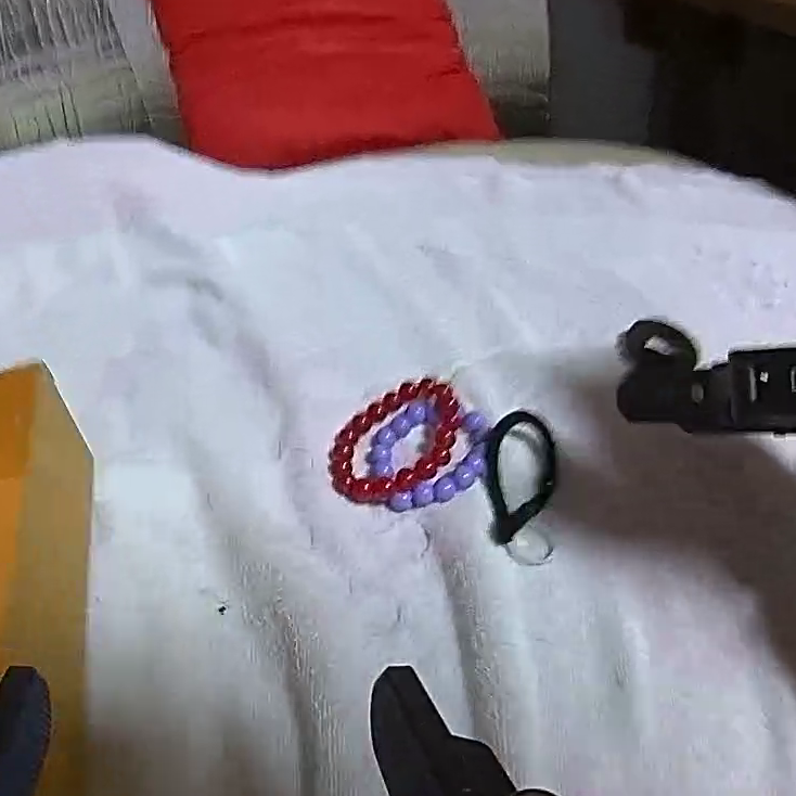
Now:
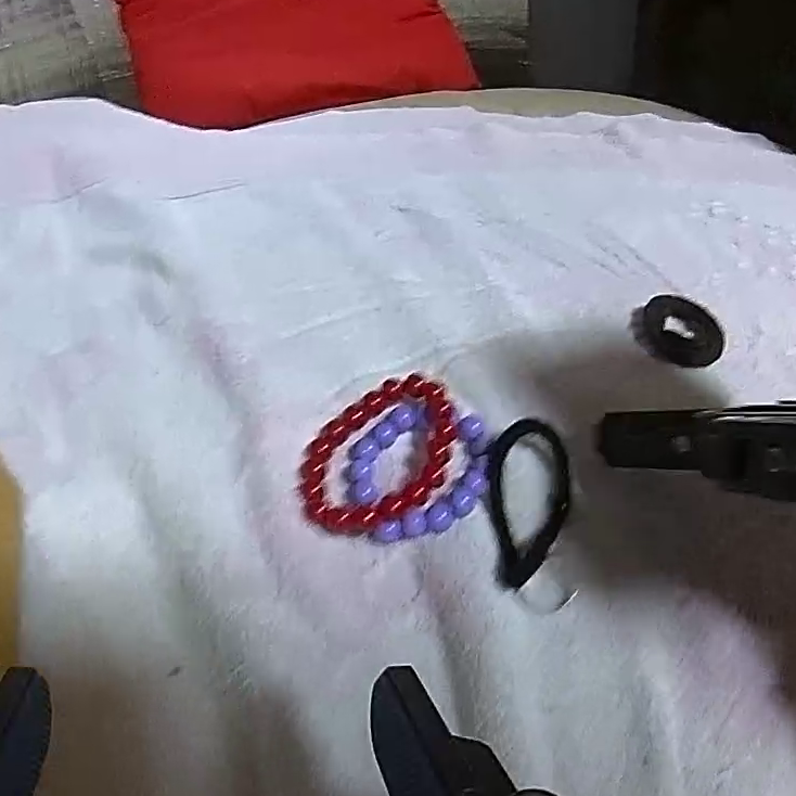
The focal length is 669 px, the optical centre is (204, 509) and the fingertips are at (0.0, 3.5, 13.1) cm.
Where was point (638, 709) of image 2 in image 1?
[614, 641]
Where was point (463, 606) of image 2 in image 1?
[462, 557]
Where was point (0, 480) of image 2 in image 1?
[81, 450]
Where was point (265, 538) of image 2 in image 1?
[299, 504]
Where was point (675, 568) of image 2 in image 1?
[652, 535]
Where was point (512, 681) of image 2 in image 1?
[503, 611]
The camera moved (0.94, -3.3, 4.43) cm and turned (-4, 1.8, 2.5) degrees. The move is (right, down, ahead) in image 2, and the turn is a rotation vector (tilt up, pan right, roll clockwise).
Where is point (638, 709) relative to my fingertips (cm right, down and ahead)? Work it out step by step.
Same point in image 1: (614, 641)
Lens distortion: too large to triangulate
Estimated depth ≈ 16.1 cm
Right of the camera ≈ 12.8 cm
Down from the camera ≈ 5.9 cm
Offset = (right, down, depth) − fingertips = (12.8, 5.9, 16.1) − (0.0, 3.5, 13.1) = (12.8, 2.4, 3.0) cm
Between the fingers? no
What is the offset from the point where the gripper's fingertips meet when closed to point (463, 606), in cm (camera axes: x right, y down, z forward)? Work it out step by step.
Same point in image 1: (462, 557)
Lens distortion: significant, but it mostly cancels in the depth
Corrected for the turn = (462, 557) rotated by (4, -1.8, -2.5) degrees = (438, 499)
Parallax in y = 499 − 606 = -107 px
Pixels from centre = 499 − 509 = -10 px
Depth = (focal length × move down − pixels from centre × move ahead) / parallax = (669 × (-3.3) − (-10) × 4.43) / (-107) = (-2207.7 − (-44.3)) / (-107) = -2163.4 / (-107) = 20.2 cm
Right of the camera ≈ 8.4 cm
Down from the camera ≈ 3.1 cm
Offset = (right, down, depth) − fingertips = (8.4, 3.1, 20.2) − (0.0, 3.5, 13.1) = (8.4, -0.4, 7.1) cm
Between the fingers? no
